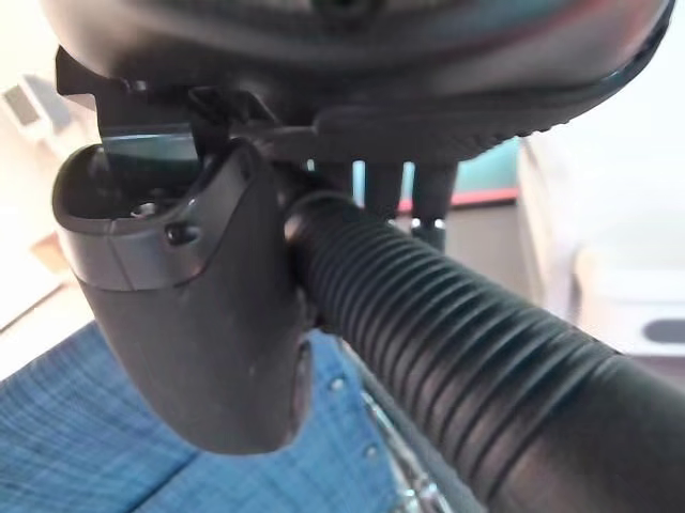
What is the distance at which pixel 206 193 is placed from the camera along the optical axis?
56 millimetres

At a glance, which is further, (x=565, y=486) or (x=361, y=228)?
(x=361, y=228)

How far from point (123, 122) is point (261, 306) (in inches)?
1.67

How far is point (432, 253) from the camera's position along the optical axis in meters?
0.07

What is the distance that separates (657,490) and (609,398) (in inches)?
0.44

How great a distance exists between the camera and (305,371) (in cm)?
9.4

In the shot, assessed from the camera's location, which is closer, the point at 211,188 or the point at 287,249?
the point at 211,188

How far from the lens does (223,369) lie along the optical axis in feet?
0.24

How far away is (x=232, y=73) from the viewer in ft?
0.16

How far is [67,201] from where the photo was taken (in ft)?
0.19

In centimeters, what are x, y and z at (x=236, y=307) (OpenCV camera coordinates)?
(-2.2, 0.8, 6.7)

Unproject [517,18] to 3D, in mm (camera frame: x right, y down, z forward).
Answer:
(23, -32, 41)

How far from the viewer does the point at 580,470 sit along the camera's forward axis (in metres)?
0.04

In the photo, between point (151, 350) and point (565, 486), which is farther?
point (151, 350)

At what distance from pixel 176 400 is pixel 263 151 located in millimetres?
62

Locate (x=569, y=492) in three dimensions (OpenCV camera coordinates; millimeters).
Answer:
(28, 28, 40)

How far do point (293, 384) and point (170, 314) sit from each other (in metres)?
0.04

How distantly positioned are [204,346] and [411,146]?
0.06m

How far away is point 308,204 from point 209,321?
40 mm

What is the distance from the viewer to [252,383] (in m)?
0.08

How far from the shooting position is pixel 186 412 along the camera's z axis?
77mm
